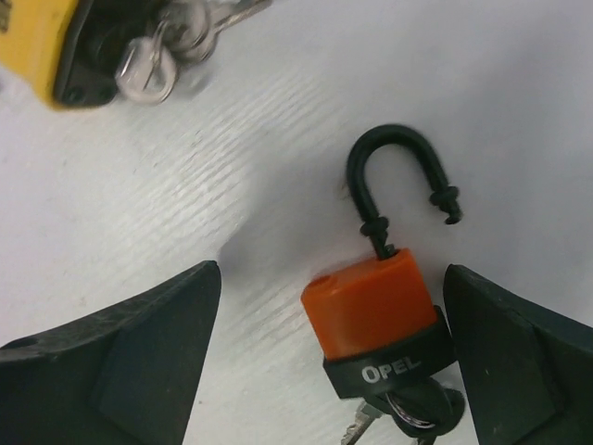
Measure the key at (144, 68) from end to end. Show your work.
True size ≈ 1.9 cm
Endpoints: (137, 38), (154, 103)
Apparent size = √((154 - 137)² + (103 - 38)²) = 67 px
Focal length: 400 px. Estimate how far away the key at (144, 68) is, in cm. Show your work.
Depth = focal length × true size / apparent size = 400 × 1.9 / 67 = 11.3 cm
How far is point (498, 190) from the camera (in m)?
0.143
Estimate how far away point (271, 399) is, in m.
0.171
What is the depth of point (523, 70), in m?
0.132
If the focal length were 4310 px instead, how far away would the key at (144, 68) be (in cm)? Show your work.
Depth = focal length × true size / apparent size = 4310 × 1.9 / 67 = 122.2 cm
